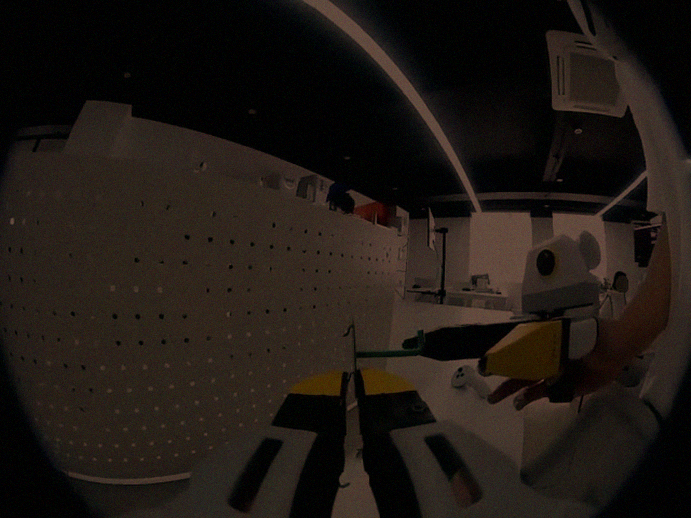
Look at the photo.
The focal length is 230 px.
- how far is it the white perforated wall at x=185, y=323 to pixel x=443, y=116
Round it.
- The distance is about 3.1 m.
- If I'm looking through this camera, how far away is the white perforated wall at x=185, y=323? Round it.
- About 0.2 m from the camera.
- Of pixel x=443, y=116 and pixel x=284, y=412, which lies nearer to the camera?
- Pixel x=284, y=412 is closer.
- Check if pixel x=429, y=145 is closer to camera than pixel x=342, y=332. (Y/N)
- N.
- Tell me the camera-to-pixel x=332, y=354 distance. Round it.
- 0.4 m.
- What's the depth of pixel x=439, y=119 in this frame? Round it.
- The camera is 2.3 m from pixel x=439, y=119.
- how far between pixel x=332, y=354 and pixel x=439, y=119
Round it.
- I get 3.0 m.
